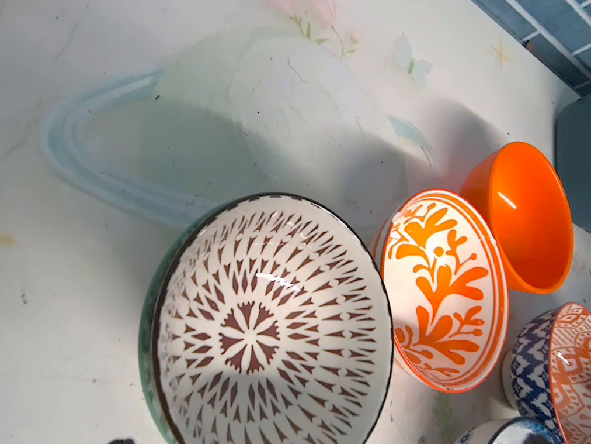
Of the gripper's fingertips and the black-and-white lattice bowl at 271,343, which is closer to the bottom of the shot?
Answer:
the gripper's fingertips
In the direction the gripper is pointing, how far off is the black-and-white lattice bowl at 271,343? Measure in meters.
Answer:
approx. 0.097 m
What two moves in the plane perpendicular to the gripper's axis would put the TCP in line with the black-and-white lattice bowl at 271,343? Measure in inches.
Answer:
left: 1.1 in / down: 2.4 in
